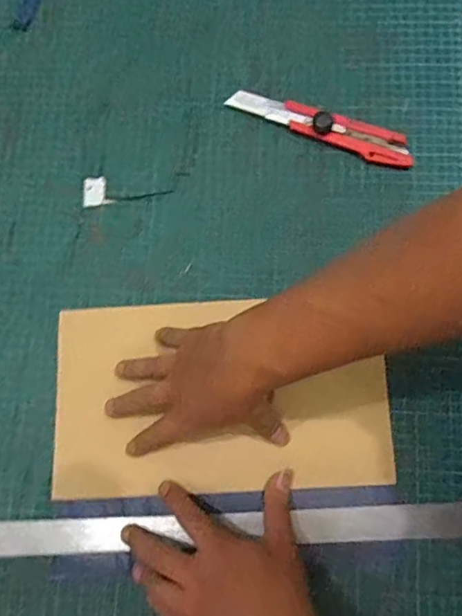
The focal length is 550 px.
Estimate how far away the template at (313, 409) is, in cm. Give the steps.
Opposite edges: (56, 405), (387, 388)
Actual span across the view ≈ 29.9 cm
Span in the image = √((387 − 56)² + (405 − 388)²) = 331 px
Distance from the camera = focal length × actual span ÷ span in the image = 550 × 29.9 ÷ 331 = 49.7 cm
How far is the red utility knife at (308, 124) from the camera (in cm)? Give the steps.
Opposite edges: (226, 99), (415, 162)
Actual span across the view ≈ 19.7 cm
Span in the image = √((415 − 226)² + (162 − 99)²) = 199 px
Distance from the camera = focal length × actual span ÷ span in the image = 550 × 19.7 ÷ 199 = 54.4 cm
